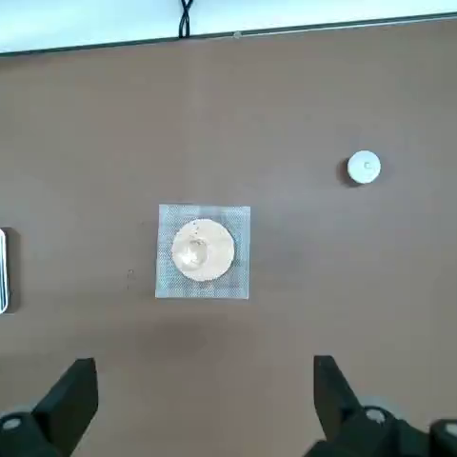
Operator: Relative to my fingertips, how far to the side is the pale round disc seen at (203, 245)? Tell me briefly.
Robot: From here, 3cm left.
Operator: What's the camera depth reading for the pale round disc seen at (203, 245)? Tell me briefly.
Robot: Somewhere near 49cm.
